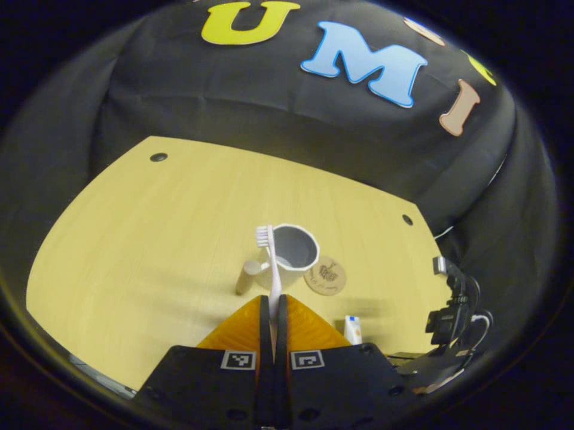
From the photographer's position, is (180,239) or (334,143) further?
(334,143)

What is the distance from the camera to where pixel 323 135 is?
0.622 m

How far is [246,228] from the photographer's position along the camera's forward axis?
15.35 inches

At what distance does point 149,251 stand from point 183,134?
0.600 meters

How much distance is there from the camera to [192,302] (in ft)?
0.792

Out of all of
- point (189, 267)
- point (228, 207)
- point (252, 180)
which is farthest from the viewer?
point (252, 180)

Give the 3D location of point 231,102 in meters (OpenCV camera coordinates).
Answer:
(-0.183, -0.455, 0.546)

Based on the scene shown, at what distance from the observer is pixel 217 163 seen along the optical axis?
54.7 centimetres

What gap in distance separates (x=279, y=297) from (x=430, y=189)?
84.8cm

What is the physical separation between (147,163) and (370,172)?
79.9 centimetres

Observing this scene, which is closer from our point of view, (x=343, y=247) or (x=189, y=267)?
(x=189, y=267)

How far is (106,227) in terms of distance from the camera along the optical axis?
0.267m

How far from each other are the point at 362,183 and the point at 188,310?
0.762 m

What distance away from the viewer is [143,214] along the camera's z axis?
323 millimetres

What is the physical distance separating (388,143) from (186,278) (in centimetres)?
77.4

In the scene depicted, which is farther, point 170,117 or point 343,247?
point 170,117

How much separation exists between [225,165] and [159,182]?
21.0 cm

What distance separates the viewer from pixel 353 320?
0.872 ft

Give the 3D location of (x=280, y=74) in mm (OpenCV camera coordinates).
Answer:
(-4, -527, 468)

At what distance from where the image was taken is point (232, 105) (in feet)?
1.822

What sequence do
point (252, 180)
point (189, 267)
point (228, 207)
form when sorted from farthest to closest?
1. point (252, 180)
2. point (228, 207)
3. point (189, 267)

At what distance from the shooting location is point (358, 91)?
483mm

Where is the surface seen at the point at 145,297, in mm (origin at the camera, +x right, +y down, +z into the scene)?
(-219, 148, 214)
